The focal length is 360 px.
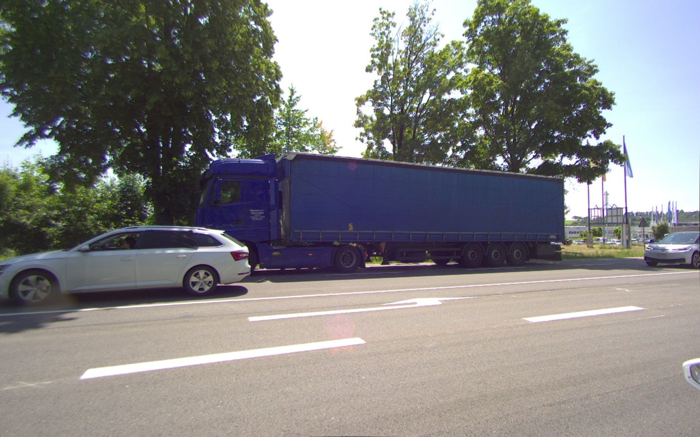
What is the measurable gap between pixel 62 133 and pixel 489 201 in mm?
17286

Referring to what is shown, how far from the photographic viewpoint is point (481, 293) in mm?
8047

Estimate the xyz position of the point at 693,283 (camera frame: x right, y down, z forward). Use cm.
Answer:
(952, 166, 1002)

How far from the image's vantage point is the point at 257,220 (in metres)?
11.6

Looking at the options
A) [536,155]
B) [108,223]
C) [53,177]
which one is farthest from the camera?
[536,155]

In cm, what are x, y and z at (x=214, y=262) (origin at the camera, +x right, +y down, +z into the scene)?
(-301, 86, 782)

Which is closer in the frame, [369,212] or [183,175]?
[369,212]

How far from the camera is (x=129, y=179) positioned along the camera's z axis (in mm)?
20819

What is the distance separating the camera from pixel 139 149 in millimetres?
15109

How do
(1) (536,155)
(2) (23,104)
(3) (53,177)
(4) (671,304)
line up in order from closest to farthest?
(4) (671,304)
(2) (23,104)
(3) (53,177)
(1) (536,155)

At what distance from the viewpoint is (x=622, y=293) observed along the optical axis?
8298 mm

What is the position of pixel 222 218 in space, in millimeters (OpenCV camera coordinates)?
(-4085, -77, 11269)

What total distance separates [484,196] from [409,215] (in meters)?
3.90

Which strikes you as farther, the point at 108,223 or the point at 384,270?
the point at 108,223

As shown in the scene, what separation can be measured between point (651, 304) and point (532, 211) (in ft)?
33.0

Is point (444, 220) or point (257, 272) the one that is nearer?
point (257, 272)

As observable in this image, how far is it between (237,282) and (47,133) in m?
10.9

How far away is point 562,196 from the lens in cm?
1758

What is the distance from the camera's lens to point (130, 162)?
15.0m

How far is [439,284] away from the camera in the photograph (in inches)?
369

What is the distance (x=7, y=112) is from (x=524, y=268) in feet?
62.4

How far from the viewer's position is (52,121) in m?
13.5

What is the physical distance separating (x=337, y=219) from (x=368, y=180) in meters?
1.88
